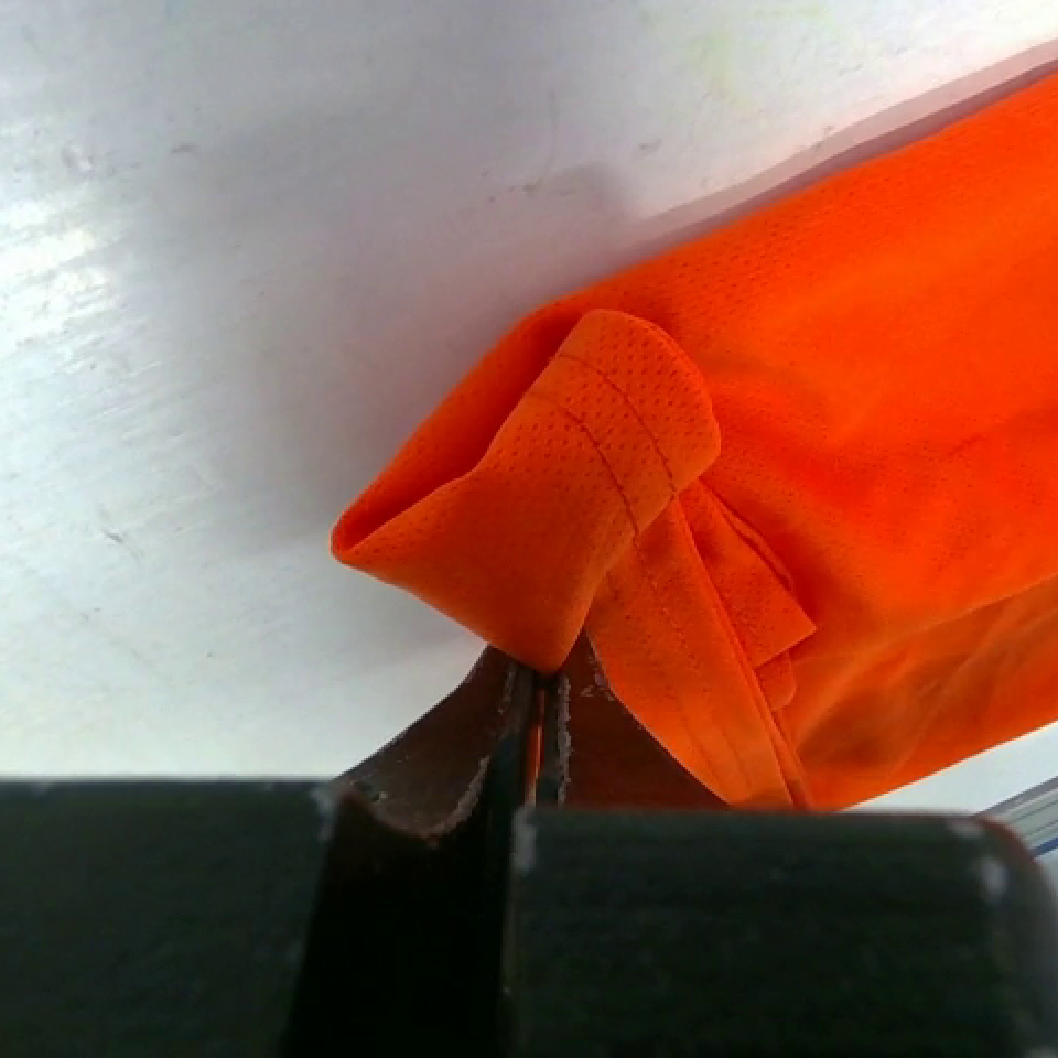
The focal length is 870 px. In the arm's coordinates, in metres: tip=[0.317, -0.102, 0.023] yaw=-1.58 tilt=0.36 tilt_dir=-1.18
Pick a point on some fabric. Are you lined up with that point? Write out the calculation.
Fabric: at (889, 472)
Spot straight below the gripper: (525, 574)
Gap right in the picture ≈ 0.070 m
Gap up in the picture ≈ 0.012 m
Picture right, in the arm's axes = (cos(yaw), sin(yaw)) = (cos(-1.58), sin(-1.58)) = (-0.009, -1.000)
Picture up, in the arm's axes = (-sin(yaw), cos(yaw)) = (1.000, -0.009)
Move = gap right × picture right + gap up × picture up = 0.070 × (-0.009, -1.000) + 0.012 × (1.000, -0.009) = (0.011, -0.070) m
Goal = tip + move = (0.317, -0.102) + (0.011, -0.070) = (0.328, -0.172) m
Length of the move = √(0.011² + (-0.070)²) = 0.071 m
Lined up (within 0.02 m)? 0.071 ≥ 0.02, so no
